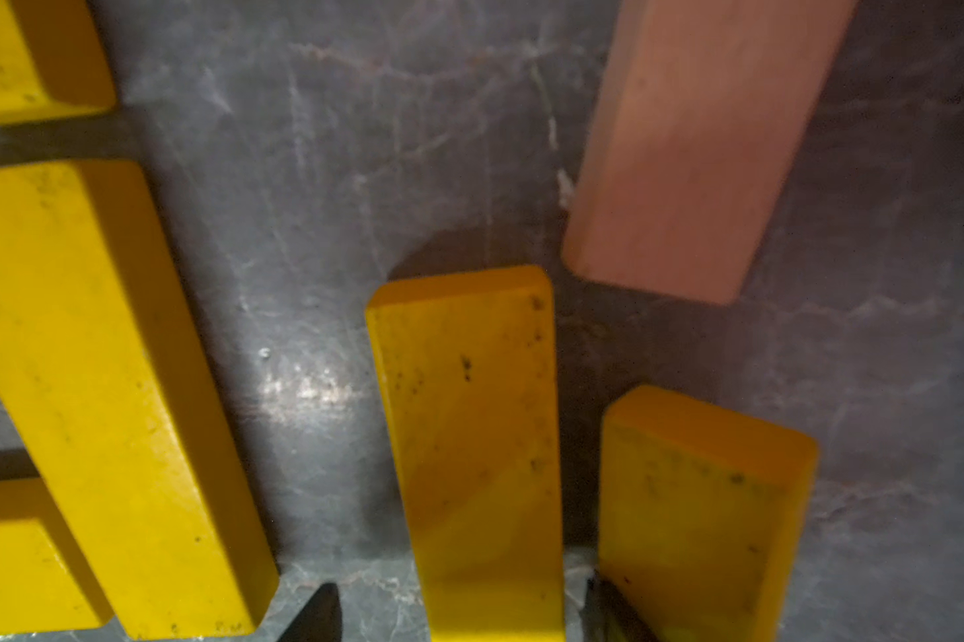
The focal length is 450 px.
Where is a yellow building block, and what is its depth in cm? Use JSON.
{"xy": [42, 246], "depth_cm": 6.9}
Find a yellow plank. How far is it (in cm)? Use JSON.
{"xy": [703, 471], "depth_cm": 6.9}
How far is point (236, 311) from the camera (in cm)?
8.6
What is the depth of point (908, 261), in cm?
8.1
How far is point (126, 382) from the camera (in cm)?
7.7
